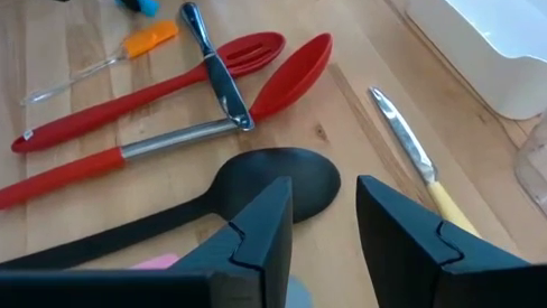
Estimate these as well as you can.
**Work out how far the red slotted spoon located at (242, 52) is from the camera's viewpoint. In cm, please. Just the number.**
36.6

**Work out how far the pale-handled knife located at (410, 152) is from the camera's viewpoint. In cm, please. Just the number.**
30.1

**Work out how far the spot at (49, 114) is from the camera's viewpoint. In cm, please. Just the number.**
37.0

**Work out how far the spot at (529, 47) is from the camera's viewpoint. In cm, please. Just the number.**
33.5

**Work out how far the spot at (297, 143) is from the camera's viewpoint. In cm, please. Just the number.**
32.1

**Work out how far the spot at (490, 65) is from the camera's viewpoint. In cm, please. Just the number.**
28.4

